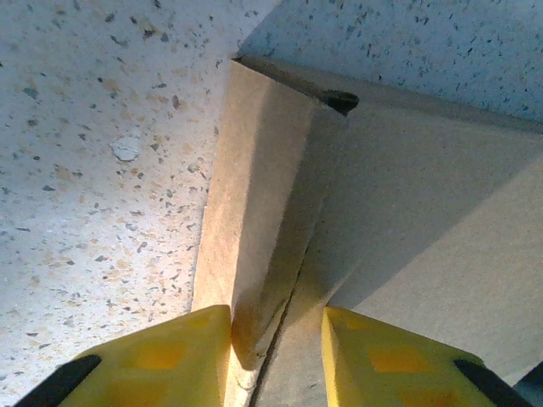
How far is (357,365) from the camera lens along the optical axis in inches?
2.41

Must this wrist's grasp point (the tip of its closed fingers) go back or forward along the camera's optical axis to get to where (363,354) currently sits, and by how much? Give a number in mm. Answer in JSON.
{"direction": "back", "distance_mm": 28}

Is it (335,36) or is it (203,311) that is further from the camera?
(335,36)

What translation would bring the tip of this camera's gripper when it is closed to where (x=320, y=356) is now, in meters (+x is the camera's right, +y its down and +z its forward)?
(0.014, 0.015, 0.012)

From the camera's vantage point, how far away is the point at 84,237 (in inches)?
4.13

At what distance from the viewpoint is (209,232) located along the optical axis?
115 mm

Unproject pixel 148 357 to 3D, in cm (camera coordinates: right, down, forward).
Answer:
(-2.6, 3.3, 7.0)

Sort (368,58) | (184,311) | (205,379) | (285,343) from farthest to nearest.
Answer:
(184,311) > (368,58) > (285,343) > (205,379)

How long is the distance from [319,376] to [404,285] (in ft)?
0.142

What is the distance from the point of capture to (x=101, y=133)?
0.092 meters

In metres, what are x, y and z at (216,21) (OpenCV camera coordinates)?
(-0.015, -0.050, 0.090)

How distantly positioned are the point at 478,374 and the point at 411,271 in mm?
46

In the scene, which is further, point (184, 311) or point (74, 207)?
point (184, 311)

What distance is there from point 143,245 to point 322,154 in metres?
0.079

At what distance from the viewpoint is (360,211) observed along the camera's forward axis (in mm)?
79

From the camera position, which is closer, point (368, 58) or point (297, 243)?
point (297, 243)

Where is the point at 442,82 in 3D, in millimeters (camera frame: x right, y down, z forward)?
(72, -50, 137)

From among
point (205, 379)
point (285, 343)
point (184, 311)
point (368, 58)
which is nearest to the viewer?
point (205, 379)

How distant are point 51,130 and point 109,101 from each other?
0.054 feet

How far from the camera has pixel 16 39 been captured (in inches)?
2.94

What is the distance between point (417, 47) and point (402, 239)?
0.077 m

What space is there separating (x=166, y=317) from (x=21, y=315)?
50mm

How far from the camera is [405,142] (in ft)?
0.245

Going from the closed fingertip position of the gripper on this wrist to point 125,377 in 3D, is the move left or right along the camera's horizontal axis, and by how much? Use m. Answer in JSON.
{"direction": "left", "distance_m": 0.027}

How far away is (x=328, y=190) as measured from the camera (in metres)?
0.071

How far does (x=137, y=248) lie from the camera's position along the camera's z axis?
115 mm

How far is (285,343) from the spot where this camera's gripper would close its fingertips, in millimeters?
6
